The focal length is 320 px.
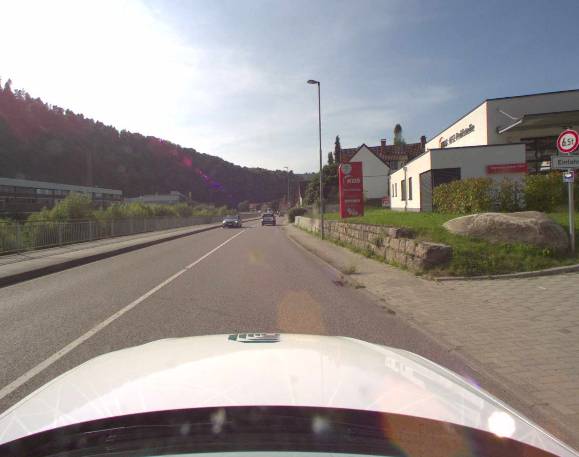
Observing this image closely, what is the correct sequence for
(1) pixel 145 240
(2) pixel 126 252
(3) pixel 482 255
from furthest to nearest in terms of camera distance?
(1) pixel 145 240, (2) pixel 126 252, (3) pixel 482 255

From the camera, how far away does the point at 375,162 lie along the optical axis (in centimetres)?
4500

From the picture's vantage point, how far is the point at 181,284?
680 centimetres

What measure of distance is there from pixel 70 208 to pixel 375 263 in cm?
5684

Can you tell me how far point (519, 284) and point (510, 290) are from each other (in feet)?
1.54

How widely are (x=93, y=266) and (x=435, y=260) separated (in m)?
9.31

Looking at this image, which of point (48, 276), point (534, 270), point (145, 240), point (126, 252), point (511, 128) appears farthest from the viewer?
point (511, 128)

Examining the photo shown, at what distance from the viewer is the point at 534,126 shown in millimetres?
18539

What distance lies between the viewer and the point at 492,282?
6344 mm

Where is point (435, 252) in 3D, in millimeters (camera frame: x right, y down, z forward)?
(3014, 486, 7192)

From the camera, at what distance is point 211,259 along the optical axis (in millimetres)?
10496

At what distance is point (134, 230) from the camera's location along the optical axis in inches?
813

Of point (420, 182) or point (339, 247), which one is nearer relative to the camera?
point (339, 247)

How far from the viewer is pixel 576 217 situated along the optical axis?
859cm

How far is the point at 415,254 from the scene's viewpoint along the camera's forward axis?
7.59 meters

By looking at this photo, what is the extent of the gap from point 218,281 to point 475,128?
20.2 meters

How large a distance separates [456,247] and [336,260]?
3.56 meters

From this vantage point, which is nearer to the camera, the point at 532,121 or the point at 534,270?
the point at 534,270

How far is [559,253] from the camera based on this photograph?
6.84 meters

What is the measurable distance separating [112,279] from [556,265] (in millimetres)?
9211

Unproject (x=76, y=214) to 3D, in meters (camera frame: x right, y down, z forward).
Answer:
(-35.92, -2.28, 49.17)

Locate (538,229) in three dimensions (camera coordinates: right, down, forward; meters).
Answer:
(4.85, 0.00, 6.99)

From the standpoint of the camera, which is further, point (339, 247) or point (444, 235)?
point (339, 247)
